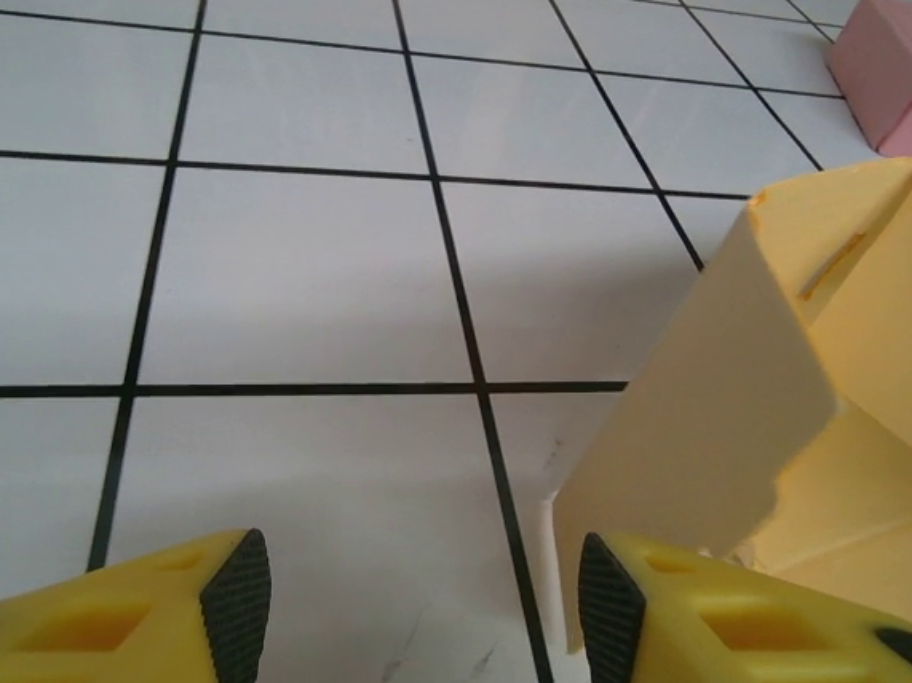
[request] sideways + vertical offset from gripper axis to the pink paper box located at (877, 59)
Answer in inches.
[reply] Right 9.8 inches, up 2.1 inches.
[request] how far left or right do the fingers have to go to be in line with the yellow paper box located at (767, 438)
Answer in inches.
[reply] Right 1.9 inches.
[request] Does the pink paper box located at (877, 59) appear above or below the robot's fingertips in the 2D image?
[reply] Above.
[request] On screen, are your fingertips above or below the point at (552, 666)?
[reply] Above.
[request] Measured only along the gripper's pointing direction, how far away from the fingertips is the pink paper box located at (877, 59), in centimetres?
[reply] 30.5 centimetres.
